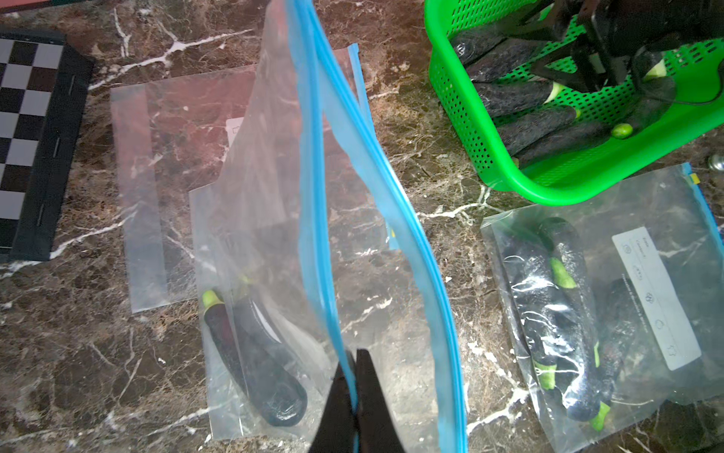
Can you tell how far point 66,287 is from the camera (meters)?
Approx. 0.293 m
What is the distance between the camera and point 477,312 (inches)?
Approx. 12.4 in
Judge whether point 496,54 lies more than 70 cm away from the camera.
No
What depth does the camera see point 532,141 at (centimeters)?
Approx. 31.4 cm
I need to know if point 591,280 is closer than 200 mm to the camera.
No
